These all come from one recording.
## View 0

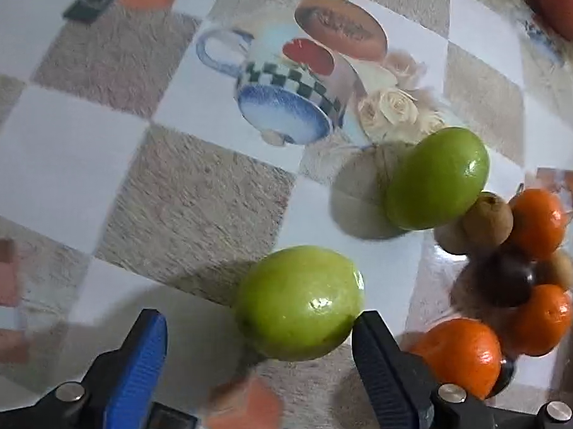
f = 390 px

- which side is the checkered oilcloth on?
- left
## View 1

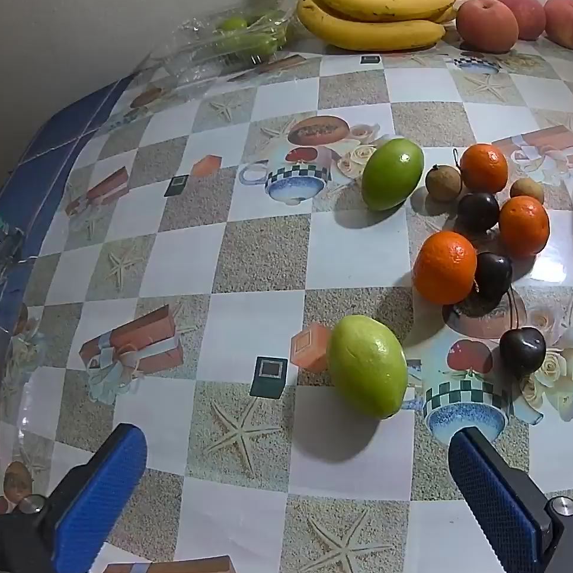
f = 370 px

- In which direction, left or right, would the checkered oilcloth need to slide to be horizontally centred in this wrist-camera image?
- left
